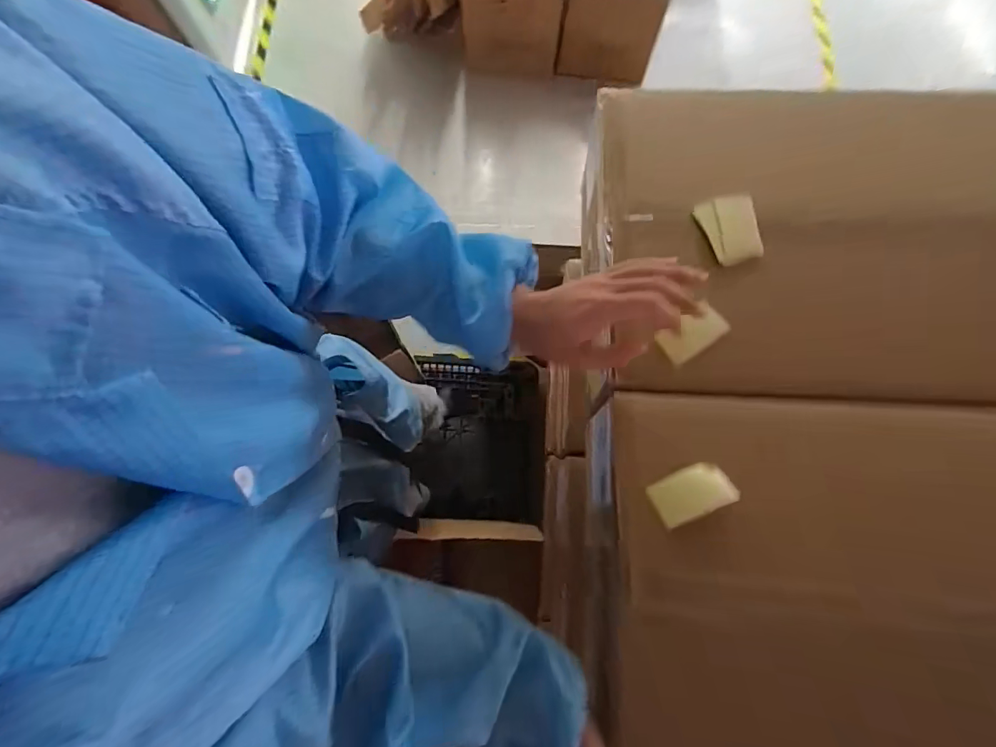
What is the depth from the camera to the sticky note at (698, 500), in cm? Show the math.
Edges: (655, 511), (730, 478)
Real size parallel to the image plane: about 7.3 cm
Size in the image = sqrt((730 - 655)^2 + (511 - 478)^2) = 82 px
Focal length: about 450 px
Depth = focal length * real size / size in the image = 450 * 7.3 / 82 = 40.1 cm
